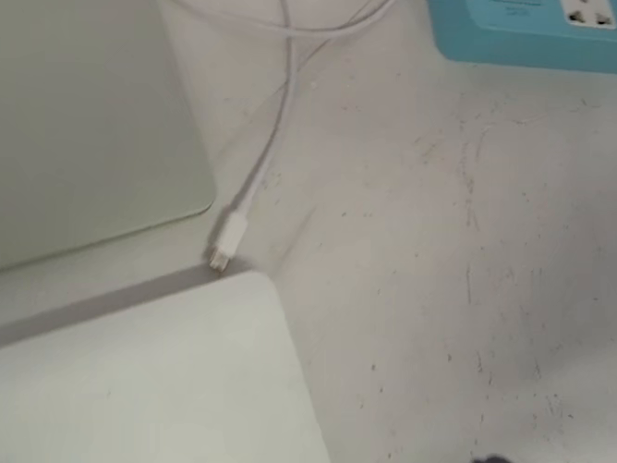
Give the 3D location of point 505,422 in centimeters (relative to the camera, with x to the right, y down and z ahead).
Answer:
(8.8, 7.9, 31.1)

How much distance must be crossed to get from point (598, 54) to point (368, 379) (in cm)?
22.9

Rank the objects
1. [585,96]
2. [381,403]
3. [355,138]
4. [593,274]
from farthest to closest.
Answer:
[585,96] → [593,274] → [355,138] → [381,403]

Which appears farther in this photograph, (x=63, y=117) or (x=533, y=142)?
(x=533, y=142)

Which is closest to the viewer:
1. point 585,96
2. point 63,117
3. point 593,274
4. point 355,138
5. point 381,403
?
point 63,117

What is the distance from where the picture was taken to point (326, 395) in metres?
0.282

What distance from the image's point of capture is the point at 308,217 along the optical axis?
0.301m

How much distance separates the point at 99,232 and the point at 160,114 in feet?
0.193

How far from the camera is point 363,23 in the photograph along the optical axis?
1.129ft

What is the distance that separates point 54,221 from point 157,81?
0.078 metres

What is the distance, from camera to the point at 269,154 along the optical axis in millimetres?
299

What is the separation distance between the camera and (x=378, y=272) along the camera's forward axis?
1.006ft

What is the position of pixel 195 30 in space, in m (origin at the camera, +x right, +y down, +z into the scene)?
(-0.059, -0.097, 0.305)

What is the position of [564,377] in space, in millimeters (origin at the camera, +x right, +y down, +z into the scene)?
(122, 63, 330)

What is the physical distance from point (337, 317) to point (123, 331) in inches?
3.82

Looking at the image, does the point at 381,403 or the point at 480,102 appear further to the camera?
the point at 480,102

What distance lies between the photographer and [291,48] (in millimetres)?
322

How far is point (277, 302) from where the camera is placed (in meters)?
0.271

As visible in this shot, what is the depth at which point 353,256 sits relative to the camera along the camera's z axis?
30.4 cm

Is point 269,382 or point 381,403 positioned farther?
point 381,403

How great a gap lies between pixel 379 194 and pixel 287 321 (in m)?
0.079

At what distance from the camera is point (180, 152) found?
27.4 centimetres

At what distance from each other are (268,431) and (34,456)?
0.282ft
